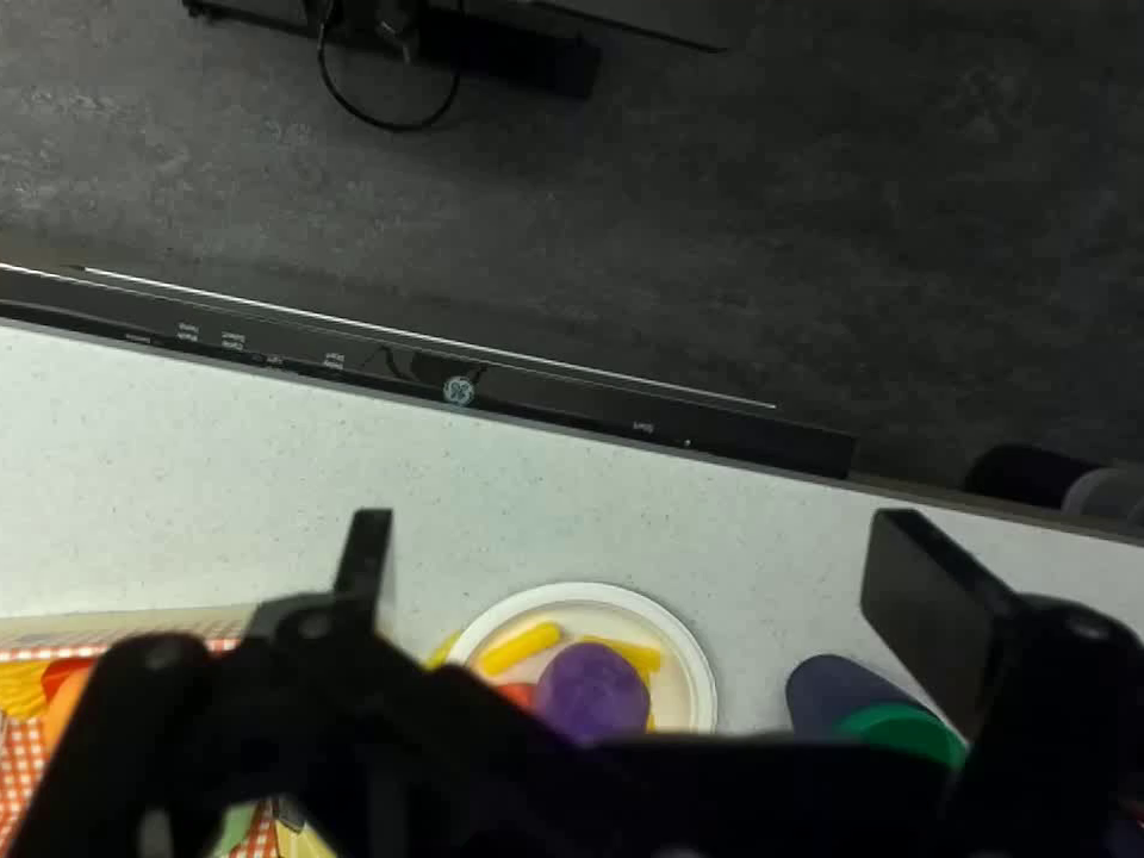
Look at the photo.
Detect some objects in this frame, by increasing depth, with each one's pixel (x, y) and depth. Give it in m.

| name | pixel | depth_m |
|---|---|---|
| purple toy fruit | [588, 692] | 0.476 |
| yellow toy french fry | [645, 660] | 0.546 |
| yellow toy french fry | [497, 659] | 0.548 |
| white plate | [683, 691] | 0.552 |

